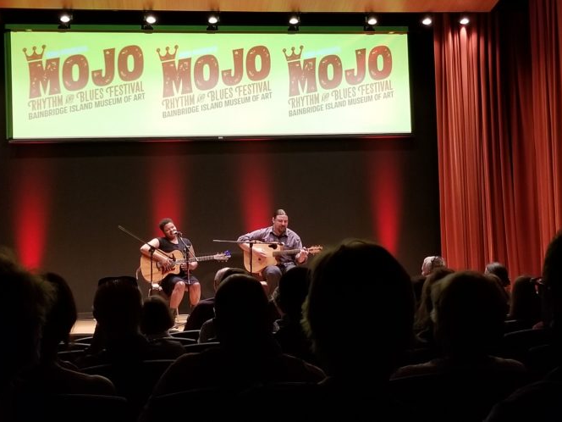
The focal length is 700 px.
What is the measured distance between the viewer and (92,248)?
8.58m

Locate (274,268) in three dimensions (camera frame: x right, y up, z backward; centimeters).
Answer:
(-7, -65, -797)

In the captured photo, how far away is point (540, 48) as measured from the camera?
7.97 m

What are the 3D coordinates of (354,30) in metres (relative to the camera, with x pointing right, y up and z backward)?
(0.91, 2.23, -8.63)

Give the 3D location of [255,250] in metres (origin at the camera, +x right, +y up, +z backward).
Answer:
(-0.30, -0.46, -8.20)

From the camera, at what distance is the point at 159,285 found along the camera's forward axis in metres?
8.00

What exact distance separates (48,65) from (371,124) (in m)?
3.91

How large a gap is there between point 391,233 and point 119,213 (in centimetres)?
336

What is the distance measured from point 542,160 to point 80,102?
5.48 m

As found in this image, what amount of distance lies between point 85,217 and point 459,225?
14.8 feet

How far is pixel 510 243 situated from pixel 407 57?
2.64 metres

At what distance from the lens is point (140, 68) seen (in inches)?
334

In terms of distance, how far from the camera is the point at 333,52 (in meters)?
8.66

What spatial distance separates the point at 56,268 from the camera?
28.0ft

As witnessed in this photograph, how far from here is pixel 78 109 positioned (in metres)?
8.45

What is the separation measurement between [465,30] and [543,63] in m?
1.09

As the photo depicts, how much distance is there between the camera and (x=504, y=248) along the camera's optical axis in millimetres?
8405

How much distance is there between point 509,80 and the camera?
8.58 meters
